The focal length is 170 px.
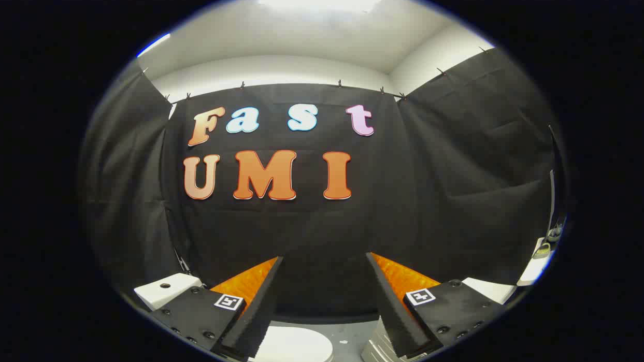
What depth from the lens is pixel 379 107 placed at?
3.896ft

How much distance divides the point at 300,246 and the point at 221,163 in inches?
30.55

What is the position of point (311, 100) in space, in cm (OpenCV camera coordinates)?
(-8.2, -69.0, 110.4)

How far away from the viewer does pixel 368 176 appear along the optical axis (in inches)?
40.89

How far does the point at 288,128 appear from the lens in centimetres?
102.5

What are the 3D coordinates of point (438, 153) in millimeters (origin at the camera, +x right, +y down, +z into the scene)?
(838, -241, 971)

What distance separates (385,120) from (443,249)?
1191 mm

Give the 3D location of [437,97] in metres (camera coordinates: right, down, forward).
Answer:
(0.954, -0.819, 0.956)

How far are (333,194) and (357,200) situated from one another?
153 mm

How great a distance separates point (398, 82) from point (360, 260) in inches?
107.95

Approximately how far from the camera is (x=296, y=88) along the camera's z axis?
1.11m

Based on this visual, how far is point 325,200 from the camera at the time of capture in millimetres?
981

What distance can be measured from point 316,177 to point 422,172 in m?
0.77

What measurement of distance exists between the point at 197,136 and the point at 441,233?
6.249 feet

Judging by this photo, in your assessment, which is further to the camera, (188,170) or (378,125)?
(378,125)

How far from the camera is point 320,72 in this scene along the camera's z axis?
1.70m

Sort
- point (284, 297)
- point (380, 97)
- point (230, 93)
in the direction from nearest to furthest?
point (284, 297) → point (230, 93) → point (380, 97)

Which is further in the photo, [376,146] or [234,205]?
[376,146]

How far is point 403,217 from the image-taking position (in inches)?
39.33

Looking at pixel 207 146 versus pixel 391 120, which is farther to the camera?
pixel 391 120

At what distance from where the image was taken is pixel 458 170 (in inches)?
33.53

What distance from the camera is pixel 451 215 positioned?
84.5cm

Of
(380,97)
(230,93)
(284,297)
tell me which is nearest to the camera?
(284,297)
